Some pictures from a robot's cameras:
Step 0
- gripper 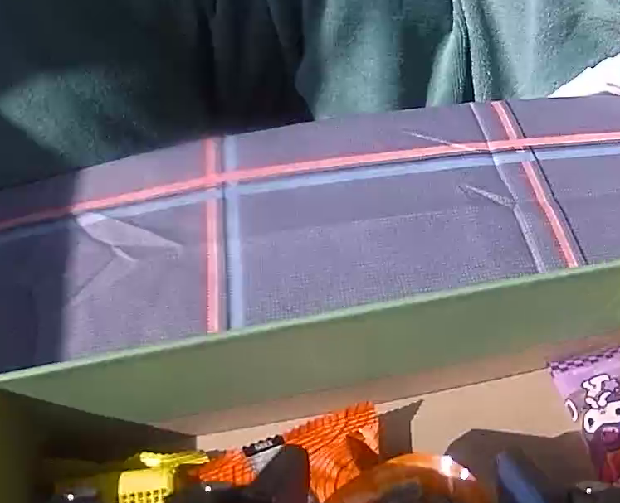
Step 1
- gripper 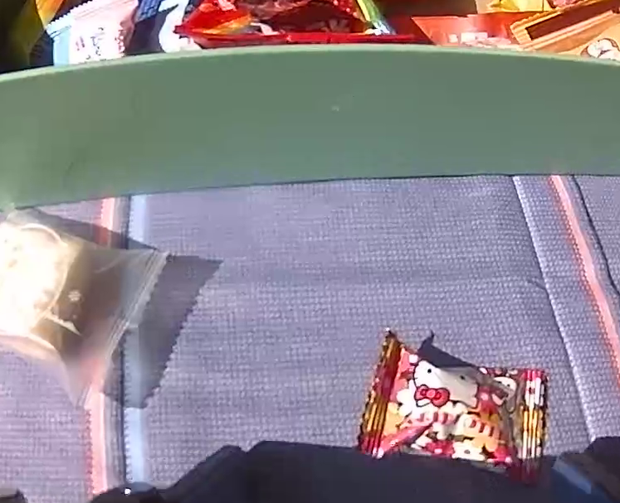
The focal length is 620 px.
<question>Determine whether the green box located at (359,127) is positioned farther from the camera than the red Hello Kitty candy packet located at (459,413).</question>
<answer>Yes</answer>
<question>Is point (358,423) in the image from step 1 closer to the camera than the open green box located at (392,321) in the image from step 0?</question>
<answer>Yes</answer>
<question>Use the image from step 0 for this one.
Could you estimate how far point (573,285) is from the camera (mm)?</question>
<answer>195mm</answer>
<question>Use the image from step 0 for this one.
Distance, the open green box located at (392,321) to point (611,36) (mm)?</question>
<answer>263mm</answer>
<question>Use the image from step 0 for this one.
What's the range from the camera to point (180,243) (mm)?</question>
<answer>300mm</answer>
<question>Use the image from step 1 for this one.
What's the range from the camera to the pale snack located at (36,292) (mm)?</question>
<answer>170mm</answer>
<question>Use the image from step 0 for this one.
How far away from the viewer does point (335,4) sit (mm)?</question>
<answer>393mm</answer>
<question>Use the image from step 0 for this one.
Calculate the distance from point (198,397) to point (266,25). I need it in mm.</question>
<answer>309mm</answer>
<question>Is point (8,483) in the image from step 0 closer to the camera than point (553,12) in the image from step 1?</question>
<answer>Yes</answer>
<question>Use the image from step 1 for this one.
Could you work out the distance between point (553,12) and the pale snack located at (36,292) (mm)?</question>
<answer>213mm</answer>
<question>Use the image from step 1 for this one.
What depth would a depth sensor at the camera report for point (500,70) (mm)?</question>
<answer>177mm</answer>
